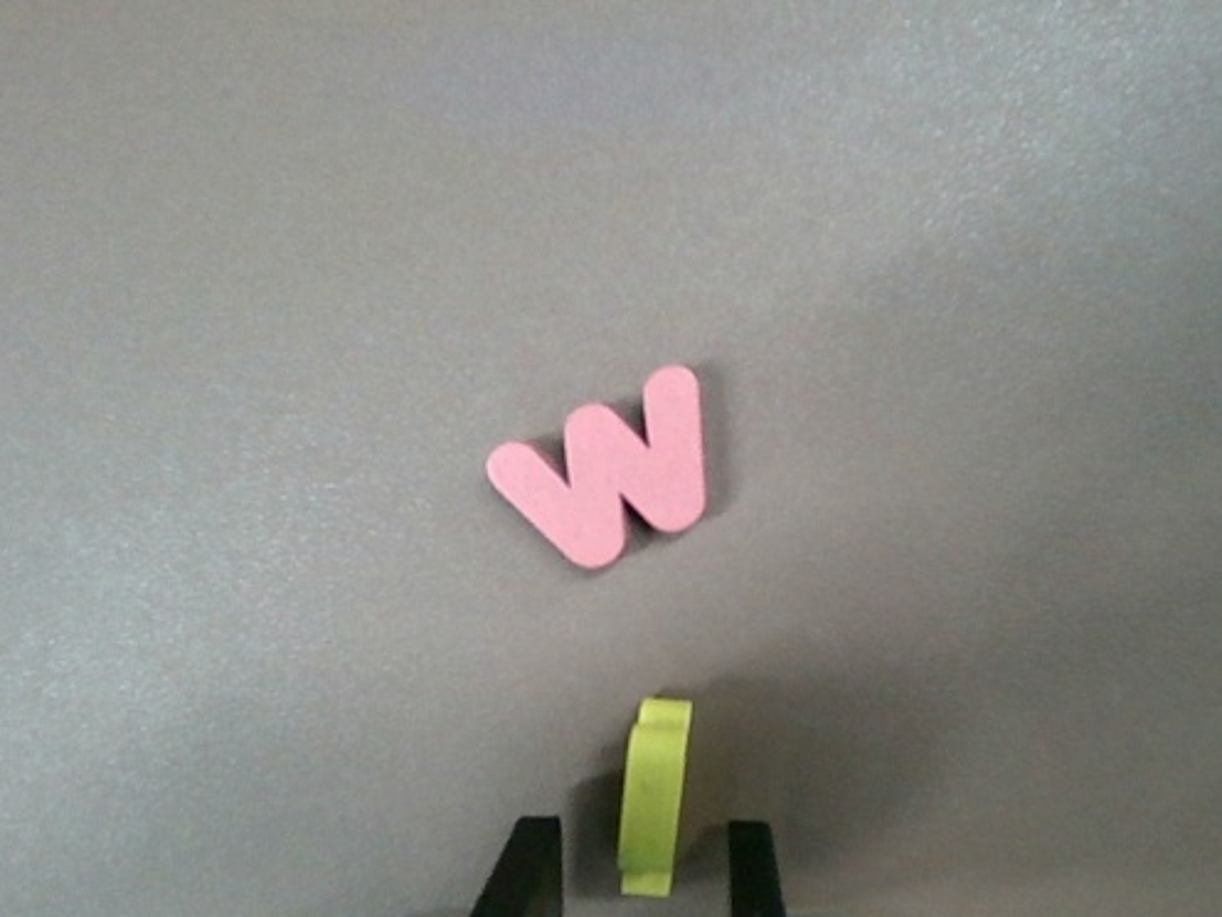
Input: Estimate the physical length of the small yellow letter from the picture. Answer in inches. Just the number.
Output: 1.3
